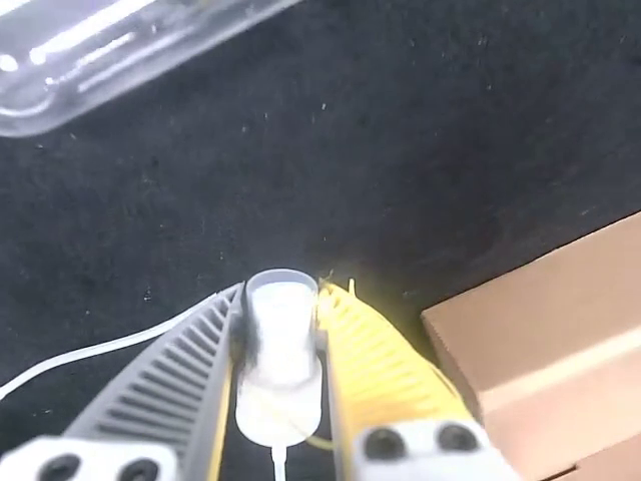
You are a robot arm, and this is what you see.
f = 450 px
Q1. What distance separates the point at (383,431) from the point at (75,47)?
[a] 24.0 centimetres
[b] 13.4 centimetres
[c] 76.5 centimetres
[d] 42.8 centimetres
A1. [b] 13.4 centimetres

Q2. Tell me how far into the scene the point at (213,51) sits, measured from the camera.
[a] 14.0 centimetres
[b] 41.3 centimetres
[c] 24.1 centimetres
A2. [a] 14.0 centimetres

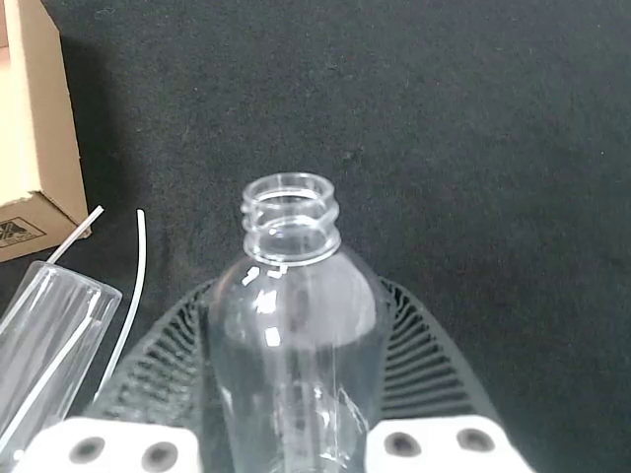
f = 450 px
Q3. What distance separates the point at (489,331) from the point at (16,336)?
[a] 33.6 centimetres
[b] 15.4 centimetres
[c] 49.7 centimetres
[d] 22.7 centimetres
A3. [d] 22.7 centimetres

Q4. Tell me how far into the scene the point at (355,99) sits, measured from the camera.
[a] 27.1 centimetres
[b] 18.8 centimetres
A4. [a] 27.1 centimetres

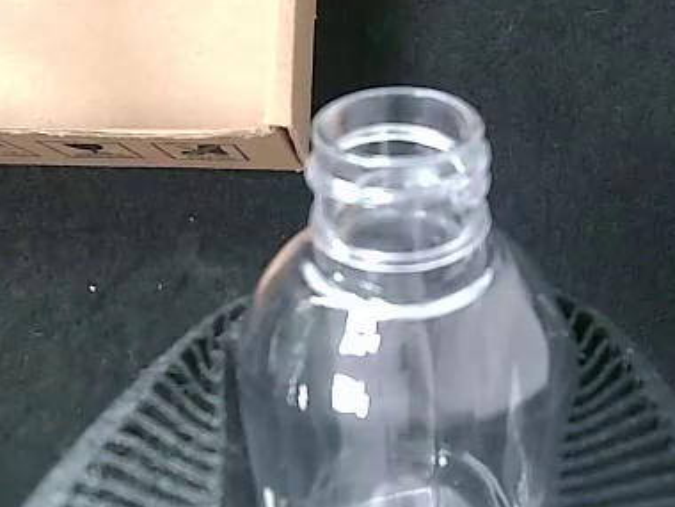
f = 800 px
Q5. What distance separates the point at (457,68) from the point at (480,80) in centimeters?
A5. 0.9 centimetres

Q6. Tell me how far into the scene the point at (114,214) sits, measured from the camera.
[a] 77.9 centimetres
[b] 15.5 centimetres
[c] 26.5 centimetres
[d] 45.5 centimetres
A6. [c] 26.5 centimetres

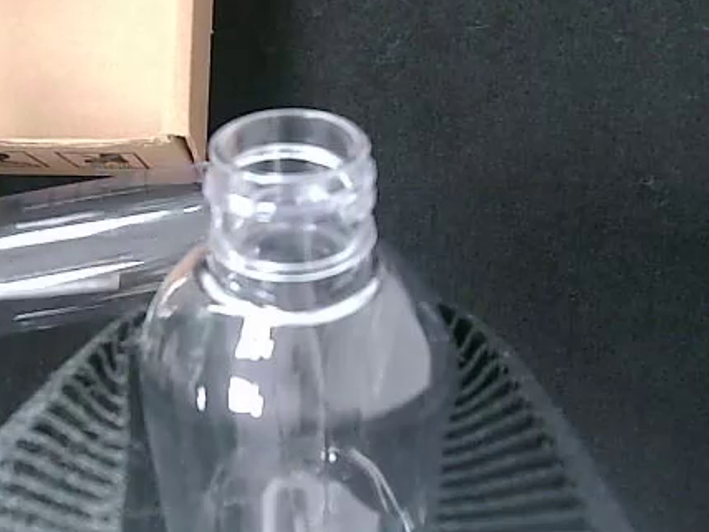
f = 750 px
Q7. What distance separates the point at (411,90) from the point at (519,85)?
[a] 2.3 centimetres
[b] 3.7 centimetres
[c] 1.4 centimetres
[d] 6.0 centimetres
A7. [b] 3.7 centimetres

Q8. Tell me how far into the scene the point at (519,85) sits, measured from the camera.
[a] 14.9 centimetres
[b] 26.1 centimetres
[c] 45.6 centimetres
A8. [b] 26.1 centimetres

